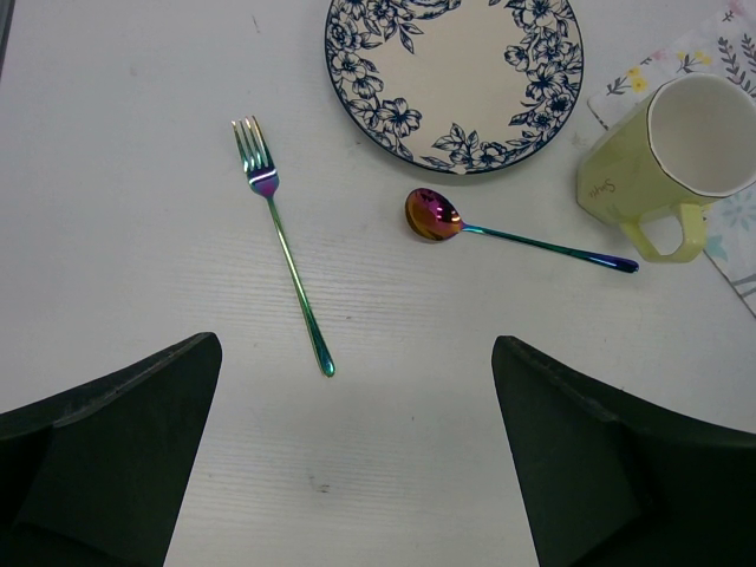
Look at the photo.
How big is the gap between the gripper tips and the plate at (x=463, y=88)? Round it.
~32 cm

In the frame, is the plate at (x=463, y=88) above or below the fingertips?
above

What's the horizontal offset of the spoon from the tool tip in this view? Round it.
5 cm to the right

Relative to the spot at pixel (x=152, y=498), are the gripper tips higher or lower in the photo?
higher

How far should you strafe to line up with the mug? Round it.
22 cm to the right

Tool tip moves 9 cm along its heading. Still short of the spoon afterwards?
yep

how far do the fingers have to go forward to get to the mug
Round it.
~19 cm

